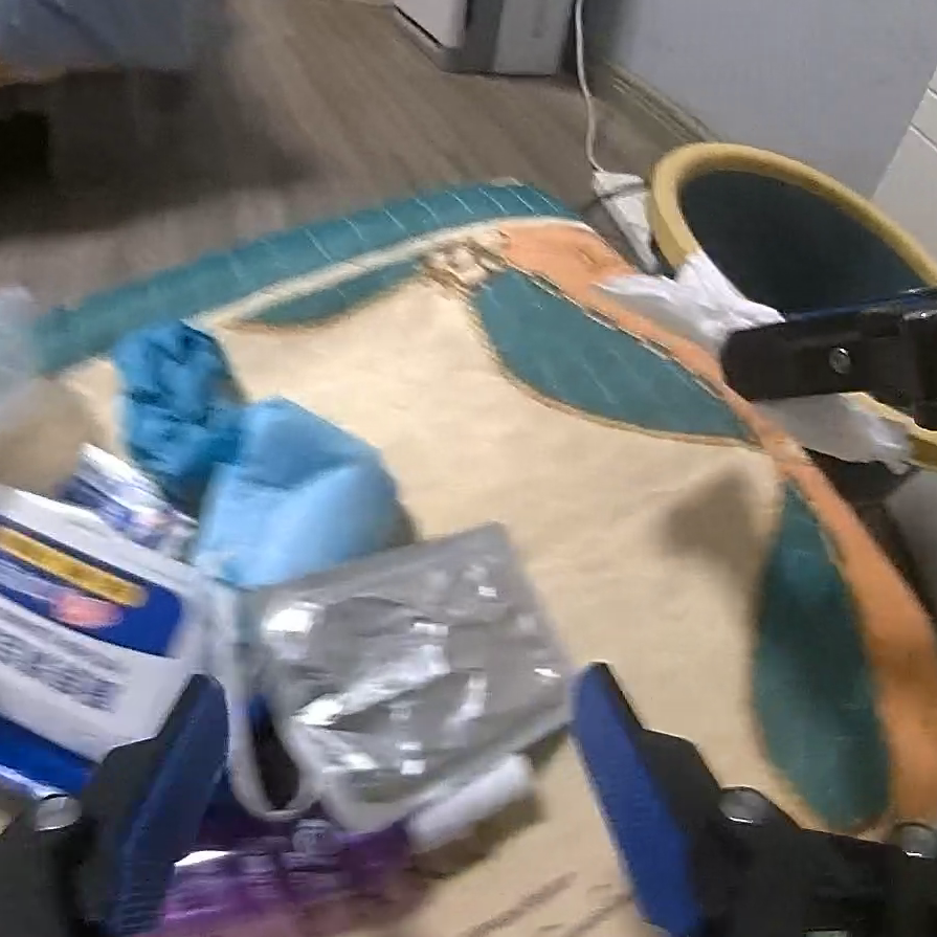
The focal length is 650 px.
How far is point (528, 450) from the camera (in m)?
0.236
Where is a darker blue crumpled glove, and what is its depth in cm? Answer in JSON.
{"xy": [170, 394], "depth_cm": 20.4}
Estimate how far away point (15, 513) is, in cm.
17.0
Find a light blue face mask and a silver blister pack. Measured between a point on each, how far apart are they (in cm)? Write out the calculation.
Light blue face mask: at (295, 488), depth ≈ 18.2 cm
Silver blister pack: at (410, 655), depth ≈ 16.9 cm
Difference across the image ≈ 5.6 cm
Depth difference = 18.2 − 16.9 = 1.3 cm
Total distance = √(difference across the image² + depth difference²) = √(5.6² + 1.3²) = 5.7 cm
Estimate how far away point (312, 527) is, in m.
0.177
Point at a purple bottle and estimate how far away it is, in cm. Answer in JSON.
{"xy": [274, 886], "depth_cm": 14.0}
